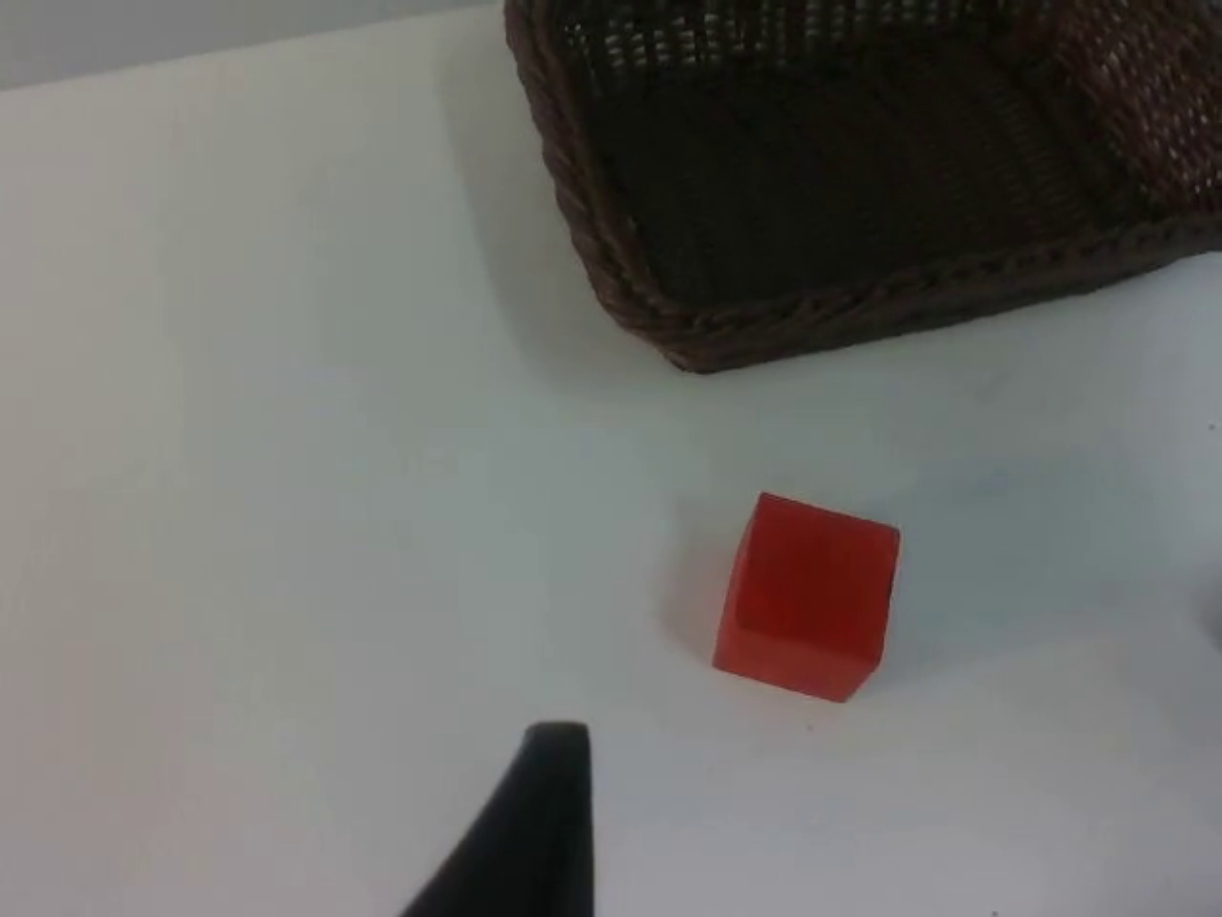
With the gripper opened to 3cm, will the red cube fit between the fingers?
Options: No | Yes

No

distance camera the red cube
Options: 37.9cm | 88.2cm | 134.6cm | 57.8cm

37.9cm

